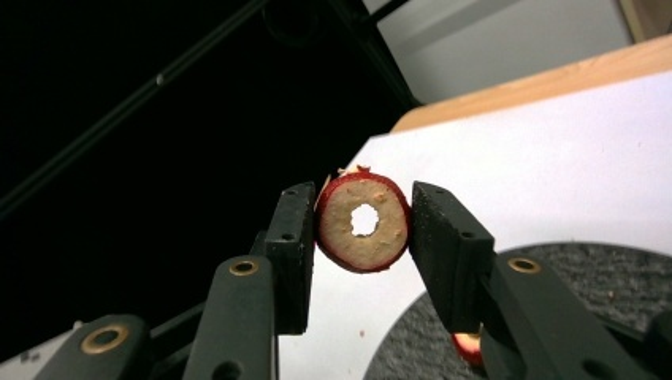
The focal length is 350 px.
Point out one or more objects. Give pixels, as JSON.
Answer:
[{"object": "holed sausage slice", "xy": [363, 222]}]

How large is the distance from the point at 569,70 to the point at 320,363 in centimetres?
41.6

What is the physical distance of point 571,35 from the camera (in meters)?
1.279

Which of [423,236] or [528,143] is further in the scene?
[528,143]

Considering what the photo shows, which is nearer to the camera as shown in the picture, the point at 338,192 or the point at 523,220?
the point at 338,192

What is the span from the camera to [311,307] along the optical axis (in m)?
0.363

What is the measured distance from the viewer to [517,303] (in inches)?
2.26

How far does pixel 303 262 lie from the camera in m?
0.075

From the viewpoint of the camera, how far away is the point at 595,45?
1259 millimetres

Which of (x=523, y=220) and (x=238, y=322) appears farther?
(x=523, y=220)

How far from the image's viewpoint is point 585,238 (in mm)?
219

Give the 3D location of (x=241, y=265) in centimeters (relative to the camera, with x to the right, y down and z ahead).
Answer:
(-1.9, 1.6, 7.1)

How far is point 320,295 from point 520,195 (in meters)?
0.218

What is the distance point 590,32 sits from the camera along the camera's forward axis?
4.074ft

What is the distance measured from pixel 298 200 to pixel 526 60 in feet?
5.425

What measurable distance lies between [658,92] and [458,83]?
1.535 metres

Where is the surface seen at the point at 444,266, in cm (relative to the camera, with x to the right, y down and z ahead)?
(2.5, 1.8, 8.0)

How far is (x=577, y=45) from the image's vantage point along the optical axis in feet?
4.230
